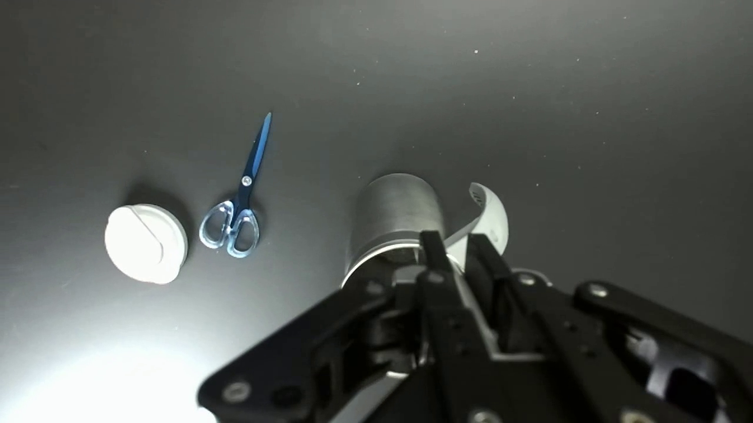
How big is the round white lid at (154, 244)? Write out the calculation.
Real span ≈ 9.0 cm
Edges: (104, 232), (187, 252)
Span in the image = √((187 − 104)² + (252 − 232)²) = 85 px
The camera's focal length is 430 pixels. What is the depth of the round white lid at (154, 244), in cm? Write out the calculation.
Depth = focal length × real span / span in the image = 430 × 9.0 / 85 = 45.5 cm
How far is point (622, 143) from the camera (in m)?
0.45
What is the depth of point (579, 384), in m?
0.08
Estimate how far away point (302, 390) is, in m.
0.09
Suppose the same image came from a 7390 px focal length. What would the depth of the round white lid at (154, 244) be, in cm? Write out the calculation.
Depth = focal length × real span / span in the image = 7390 × 9.0 / 85 = 782.5 cm
